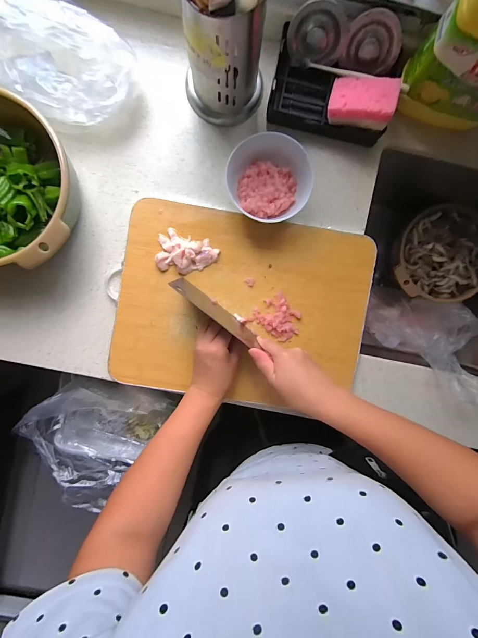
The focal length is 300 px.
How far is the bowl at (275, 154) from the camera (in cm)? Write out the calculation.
Opposite edges: (268, 131), (268, 223)
Actual size ≈ 13.9 cm
Size in the image = 223 - 131 = 92 px
Depth = focal length * actual size / size in the image = 300 * 13.9 / 92 = 45.3 cm
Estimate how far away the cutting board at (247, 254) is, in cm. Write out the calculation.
Opposite edges: (119, 289), (362, 332)
Actual size ≈ 39.8 cm
Size in the image = sqrt((362 - 119)^2 + (332 - 289)^2) = 247 px
Depth = focal length * actual size / size in the image = 300 * 39.8 / 247 = 48.3 cm
